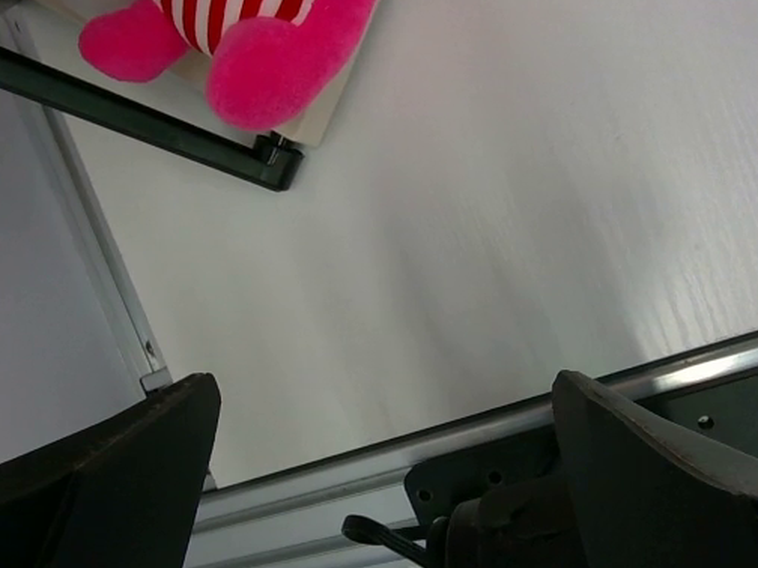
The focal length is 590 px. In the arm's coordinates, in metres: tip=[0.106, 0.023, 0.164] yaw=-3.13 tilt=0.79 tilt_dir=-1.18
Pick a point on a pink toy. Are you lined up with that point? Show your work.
Pink toy: at (278, 17)
Where the gripper would land if lowered vertically: (495, 307)
Offset right in the picture ~ -0.066 m
Offset up in the picture ~ 0.118 m
Picture right, in the arm's axes = (cos(yaw), sin(yaw)) = (cos(-3.13), sin(-3.13)) = (-1.000, -0.012)
Picture up, in the arm's axes = (-sin(yaw), cos(yaw)) = (0.012, -1.000)
Move = offset right * picture right + offset up * picture up = -0.066 * (-1.000, -0.012) + 0.118 * (0.012, -1.000) = (0.067, -0.117) m
New position = tip + move = (0.106, 0.023) + (0.067, -0.117) = (0.173, -0.094) m
Length of the move = sqrt(0.067**2 + (-0.117)**2) = 0.135 m
Lined up (within 0.02 m)? 0.135 >= 0.02, so no
